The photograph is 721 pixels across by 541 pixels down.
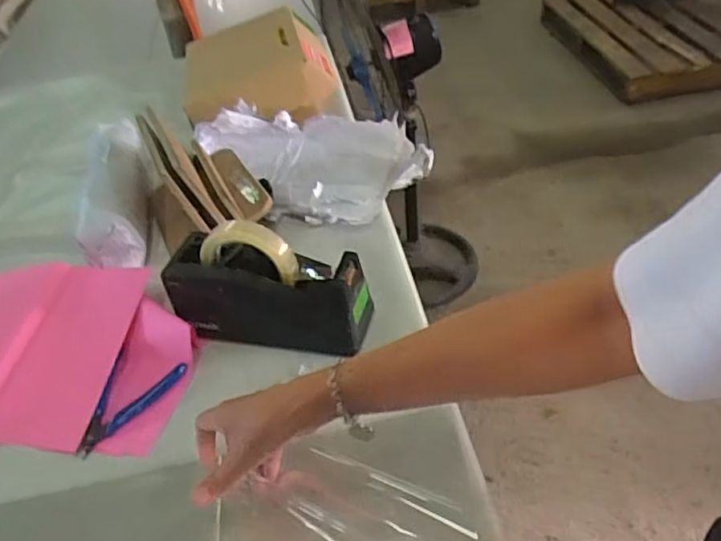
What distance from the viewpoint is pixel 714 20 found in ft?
7.963

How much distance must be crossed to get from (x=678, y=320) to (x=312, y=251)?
0.538 m

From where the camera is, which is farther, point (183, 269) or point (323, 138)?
point (323, 138)

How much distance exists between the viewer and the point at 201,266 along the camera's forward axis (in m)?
0.626

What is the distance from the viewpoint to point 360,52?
4.564 ft

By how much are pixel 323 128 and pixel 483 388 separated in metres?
0.575

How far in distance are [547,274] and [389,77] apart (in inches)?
29.98

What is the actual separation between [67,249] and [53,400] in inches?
9.77

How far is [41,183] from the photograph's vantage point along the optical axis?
879 mm

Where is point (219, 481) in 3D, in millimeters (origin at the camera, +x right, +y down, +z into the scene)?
(-107, 160, 480)

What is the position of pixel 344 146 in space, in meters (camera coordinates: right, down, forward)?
(-0.023, -0.177, 0.899)

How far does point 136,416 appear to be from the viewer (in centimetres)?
60.5

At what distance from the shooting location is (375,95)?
1.383m

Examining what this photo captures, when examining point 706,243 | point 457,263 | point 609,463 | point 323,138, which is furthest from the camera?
point 457,263

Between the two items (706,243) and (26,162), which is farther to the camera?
(26,162)

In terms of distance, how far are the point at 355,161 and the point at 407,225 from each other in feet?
3.316

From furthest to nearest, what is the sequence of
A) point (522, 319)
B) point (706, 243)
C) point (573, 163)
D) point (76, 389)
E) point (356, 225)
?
point (573, 163)
point (356, 225)
point (76, 389)
point (522, 319)
point (706, 243)

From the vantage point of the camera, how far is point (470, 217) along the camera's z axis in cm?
201.3

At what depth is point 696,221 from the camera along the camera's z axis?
0.303 metres

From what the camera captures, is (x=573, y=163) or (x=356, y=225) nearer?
(x=356, y=225)

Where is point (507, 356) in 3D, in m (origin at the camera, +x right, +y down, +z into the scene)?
(0.092, 0.054, 0.393)

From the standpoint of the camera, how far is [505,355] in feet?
1.290

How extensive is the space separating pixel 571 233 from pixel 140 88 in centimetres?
128.0
